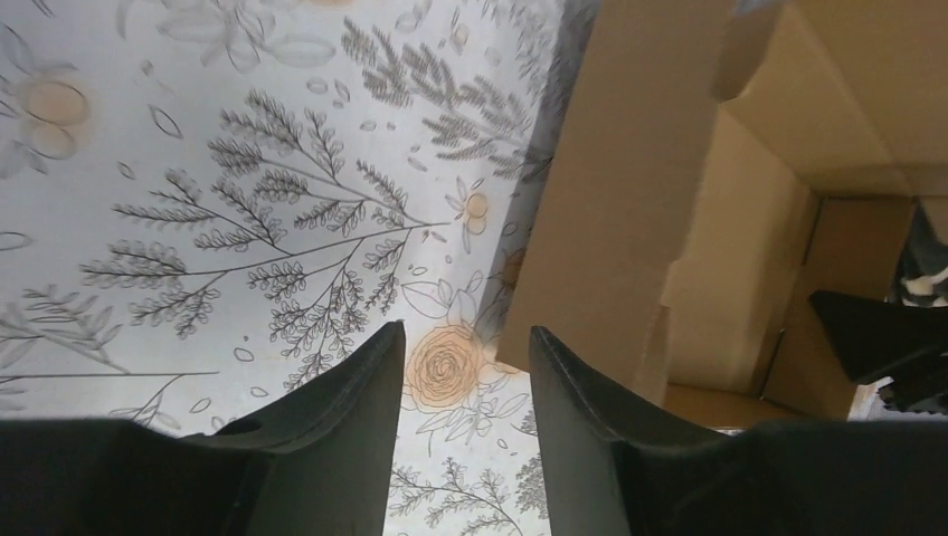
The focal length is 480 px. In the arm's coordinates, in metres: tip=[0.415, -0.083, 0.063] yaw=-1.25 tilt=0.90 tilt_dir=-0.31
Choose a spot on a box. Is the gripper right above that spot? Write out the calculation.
Box: pixel (751, 153)
Spot straight below the gripper: (391, 300)
Gap right in the picture ≈ 0.271 m
Gap up in the picture ≈ 0.067 m
Picture right, in the arm's axes = (cos(yaw), sin(yaw)) = (cos(-1.25), sin(-1.25)) = (0.315, -0.949)
Picture up, in the arm's axes = (-sin(yaw), cos(yaw)) = (0.949, 0.315)
Move = gap right × picture right + gap up × picture up = 0.271 × (0.315, -0.949) + 0.067 × (0.949, 0.315) = (0.149, -0.236) m
Target = tip + move = (0.415, -0.083) + (0.149, -0.236) = (0.564, -0.319) m
Length of the move = √(0.149² + (-0.236)²) = 0.279 m
Lined up (within 0.02 m)? 0.279 ≥ 0.02, so no
